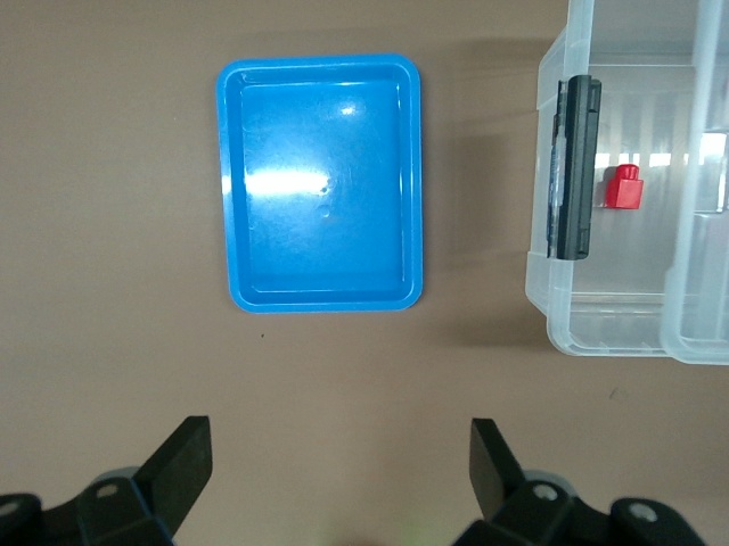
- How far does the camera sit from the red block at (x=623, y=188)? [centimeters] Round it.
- 57 centimeters from the camera.
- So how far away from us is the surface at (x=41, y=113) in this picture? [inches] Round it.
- About 24 inches from the camera.
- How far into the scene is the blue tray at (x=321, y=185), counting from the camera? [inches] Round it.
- That's 24 inches.
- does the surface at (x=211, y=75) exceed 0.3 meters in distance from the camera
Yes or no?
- yes
